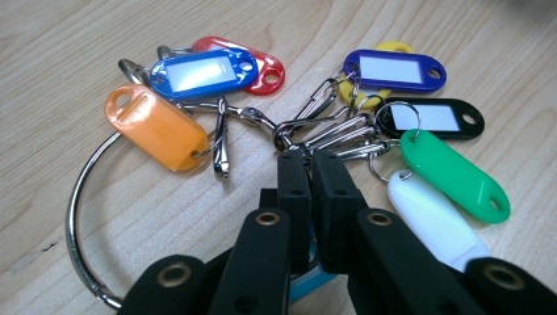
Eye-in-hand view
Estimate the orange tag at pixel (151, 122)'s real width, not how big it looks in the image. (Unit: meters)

0.021 meters

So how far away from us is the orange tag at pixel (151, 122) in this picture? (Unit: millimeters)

115 millimeters

